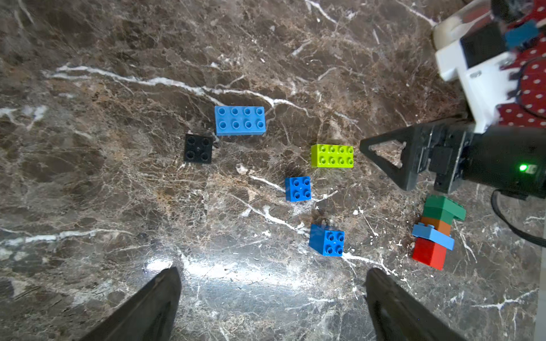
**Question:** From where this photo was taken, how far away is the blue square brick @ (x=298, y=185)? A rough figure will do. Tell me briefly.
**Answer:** Depth: 265 mm.

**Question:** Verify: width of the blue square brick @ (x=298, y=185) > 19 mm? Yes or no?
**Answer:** yes

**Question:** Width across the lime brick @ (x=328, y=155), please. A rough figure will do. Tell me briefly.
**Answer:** Looks like 32 mm.

